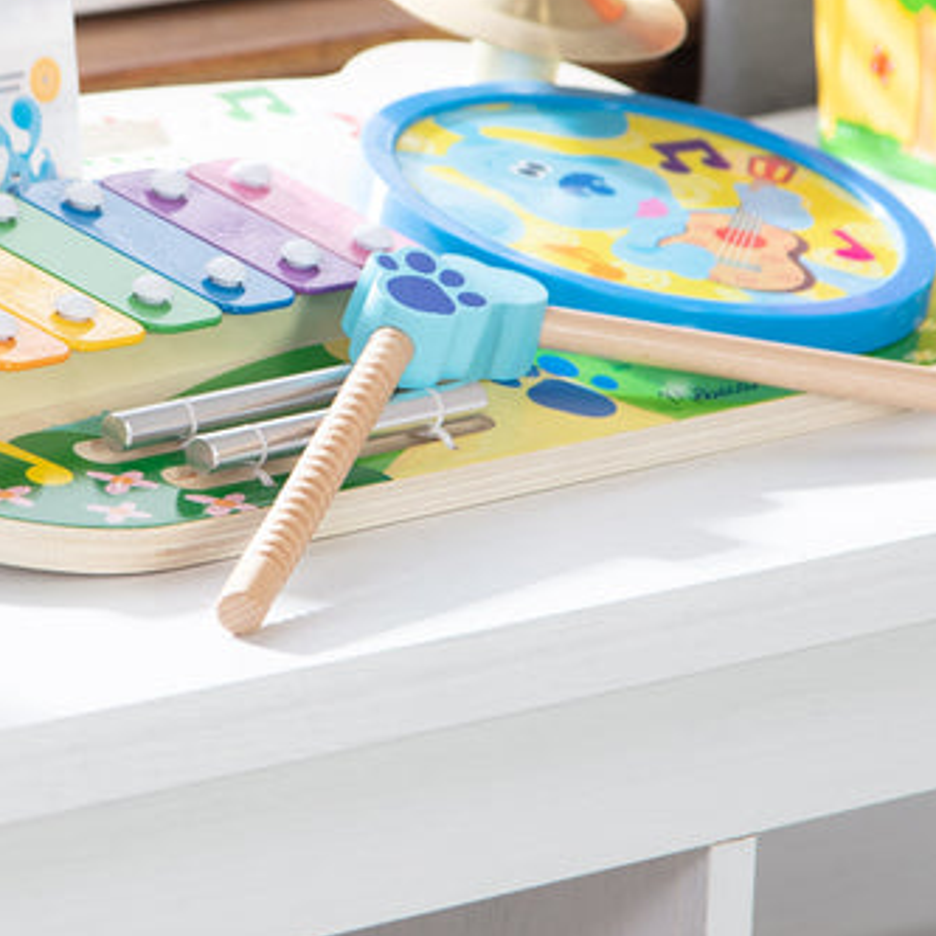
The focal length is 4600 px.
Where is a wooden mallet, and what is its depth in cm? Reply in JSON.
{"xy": [521, 327], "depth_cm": 118.7}
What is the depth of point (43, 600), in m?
1.113
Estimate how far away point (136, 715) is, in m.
1.050
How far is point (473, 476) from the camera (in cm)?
116.8
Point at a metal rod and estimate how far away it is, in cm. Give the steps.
Location: (307, 420)
Edge pixels: (184, 456), (487, 397)
Size in the image = √((487 - 184)² + (456 - 397)²) = 309 px
Real size ≈ 7.7 cm
Distance = focal length · real size / size in the image = 4600 · 7.7 / 309 = 114.6 cm
